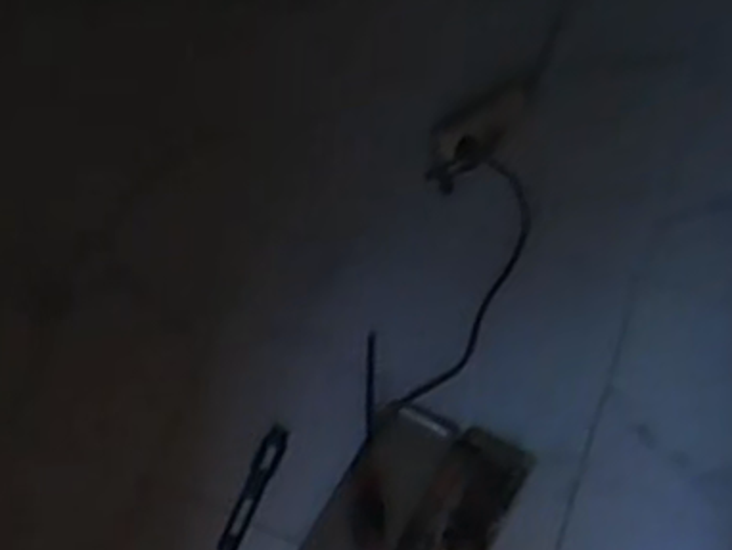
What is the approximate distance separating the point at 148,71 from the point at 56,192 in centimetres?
21.4

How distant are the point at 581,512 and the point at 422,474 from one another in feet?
0.653

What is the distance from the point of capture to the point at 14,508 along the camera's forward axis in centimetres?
143.4

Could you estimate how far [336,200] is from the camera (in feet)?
5.396

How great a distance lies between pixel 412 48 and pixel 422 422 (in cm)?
60.2

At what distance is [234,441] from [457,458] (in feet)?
0.916

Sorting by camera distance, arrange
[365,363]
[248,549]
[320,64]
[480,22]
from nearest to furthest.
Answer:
[248,549] → [365,363] → [320,64] → [480,22]

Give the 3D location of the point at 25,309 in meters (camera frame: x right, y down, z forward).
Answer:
(-0.451, 0.043, 1.528)

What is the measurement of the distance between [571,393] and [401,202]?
1.164ft

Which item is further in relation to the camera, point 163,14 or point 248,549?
point 163,14

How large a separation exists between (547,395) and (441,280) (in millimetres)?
216

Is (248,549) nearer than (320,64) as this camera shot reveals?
Yes

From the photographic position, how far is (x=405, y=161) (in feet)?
5.576

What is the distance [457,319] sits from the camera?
5.297 feet

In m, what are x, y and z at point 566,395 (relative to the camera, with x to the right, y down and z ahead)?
(0.253, 0.156, 1.542)

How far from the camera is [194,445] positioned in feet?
4.845

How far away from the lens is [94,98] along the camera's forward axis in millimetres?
1616

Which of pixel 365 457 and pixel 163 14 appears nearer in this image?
pixel 365 457

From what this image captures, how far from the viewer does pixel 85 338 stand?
1.524 meters

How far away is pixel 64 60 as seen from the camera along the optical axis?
64.71 inches

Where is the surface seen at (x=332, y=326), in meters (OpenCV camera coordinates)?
(-0.045, 0.069, 1.572)

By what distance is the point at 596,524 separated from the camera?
1502mm

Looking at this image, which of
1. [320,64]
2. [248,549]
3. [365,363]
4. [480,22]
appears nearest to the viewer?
[248,549]
